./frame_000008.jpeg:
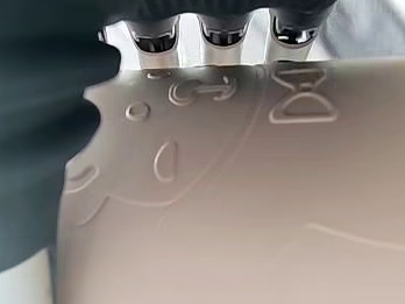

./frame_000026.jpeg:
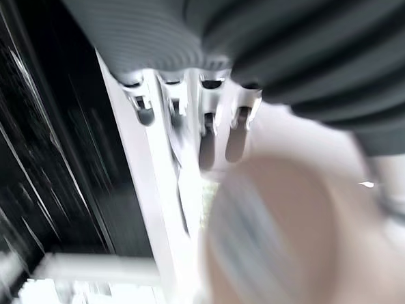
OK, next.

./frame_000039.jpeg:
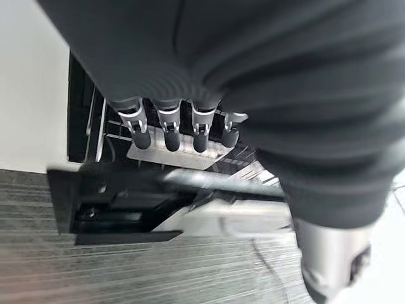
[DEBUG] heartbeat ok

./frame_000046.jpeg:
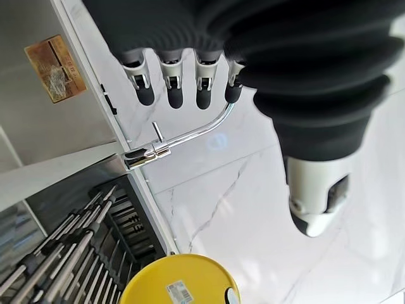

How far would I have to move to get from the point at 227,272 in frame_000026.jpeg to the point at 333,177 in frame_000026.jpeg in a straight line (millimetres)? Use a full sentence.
Measured point to point, the point at 227,272 in frame_000026.jpeg and the point at 333,177 in frame_000026.jpeg are 96 millimeters apart.
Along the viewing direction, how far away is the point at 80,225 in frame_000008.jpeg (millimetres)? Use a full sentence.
The point at 80,225 in frame_000008.jpeg sits 90 millimeters from the camera.
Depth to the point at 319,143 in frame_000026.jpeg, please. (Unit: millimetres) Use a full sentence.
Relative to the camera, the point at 319,143 in frame_000026.jpeg sits at a depth of 181 millimeters.
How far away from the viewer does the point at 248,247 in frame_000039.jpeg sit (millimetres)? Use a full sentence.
The point at 248,247 in frame_000039.jpeg is at a depth of 878 millimeters.
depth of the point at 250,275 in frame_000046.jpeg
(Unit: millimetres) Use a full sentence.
The depth of the point at 250,275 in frame_000046.jpeg is 643 millimeters.
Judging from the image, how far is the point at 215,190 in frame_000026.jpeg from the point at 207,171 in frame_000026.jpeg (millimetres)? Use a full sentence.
A string stretched from the point at 215,190 in frame_000026.jpeg to the point at 207,171 in frame_000026.jpeg would measure 36 millimeters.
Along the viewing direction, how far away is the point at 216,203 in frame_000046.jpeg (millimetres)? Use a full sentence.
The picture puts the point at 216,203 in frame_000046.jpeg at a depth of 597 millimeters.
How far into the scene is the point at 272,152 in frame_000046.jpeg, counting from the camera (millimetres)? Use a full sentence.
The depth of the point at 272,152 in frame_000046.jpeg is 616 millimeters.
